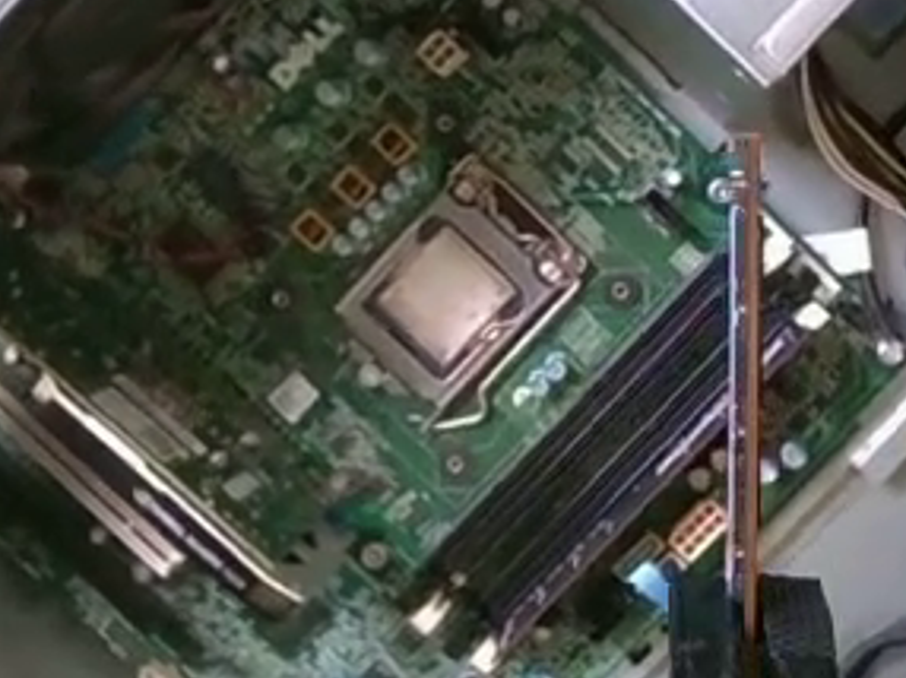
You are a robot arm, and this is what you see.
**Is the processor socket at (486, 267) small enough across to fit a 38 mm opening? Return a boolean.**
False

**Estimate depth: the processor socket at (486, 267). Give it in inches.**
15.1 in

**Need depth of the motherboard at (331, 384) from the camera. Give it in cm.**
39.2 cm

